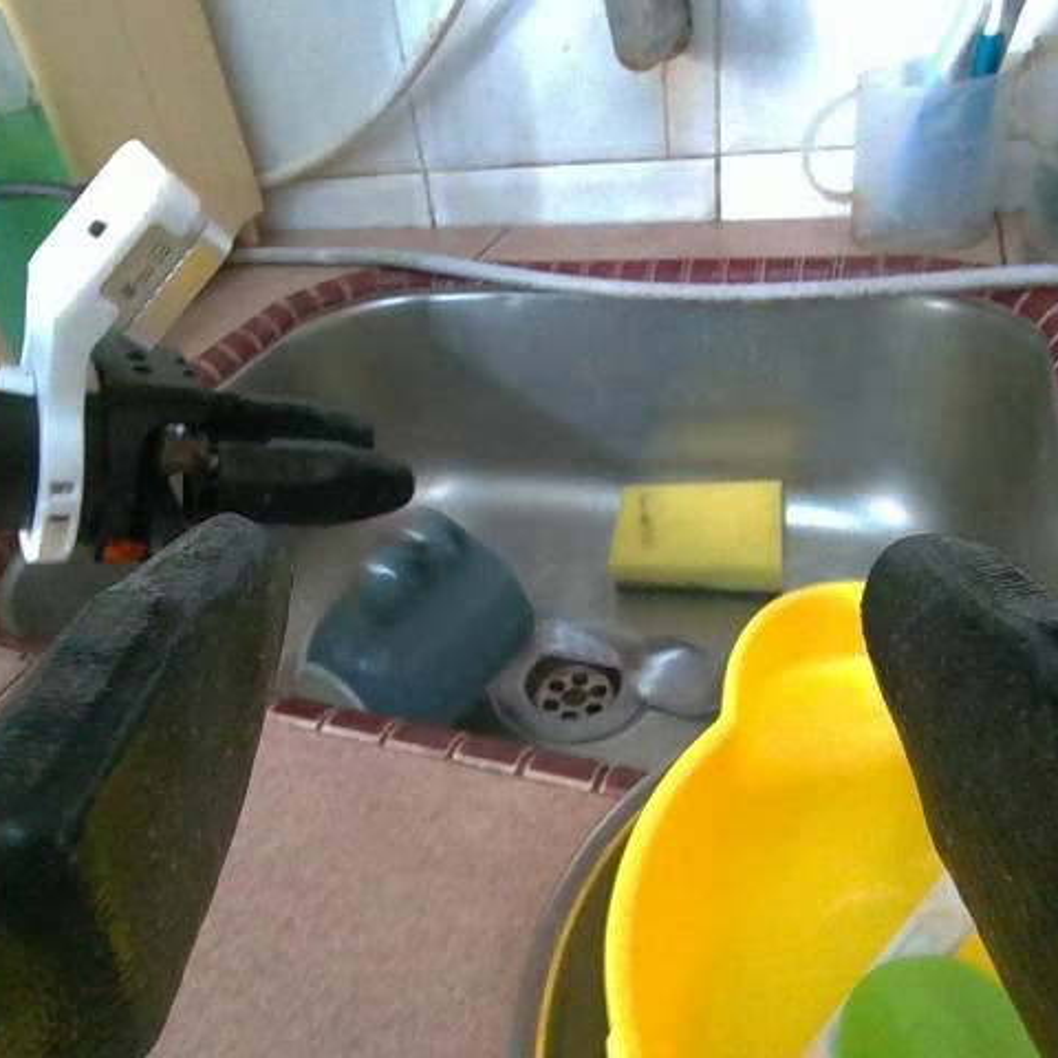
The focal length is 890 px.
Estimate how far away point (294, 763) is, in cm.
23.2
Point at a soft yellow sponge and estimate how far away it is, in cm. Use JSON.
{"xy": [704, 534], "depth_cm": 49.9}
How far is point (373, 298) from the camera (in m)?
0.537
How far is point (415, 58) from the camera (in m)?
0.530
